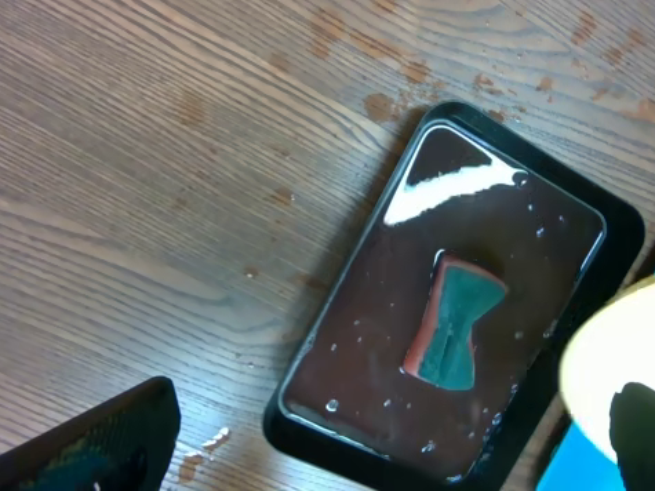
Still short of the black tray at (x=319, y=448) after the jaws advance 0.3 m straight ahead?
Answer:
No.
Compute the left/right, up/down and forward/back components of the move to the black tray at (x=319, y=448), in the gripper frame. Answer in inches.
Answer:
2.3 to the left / 8.5 down / 6.5 forward
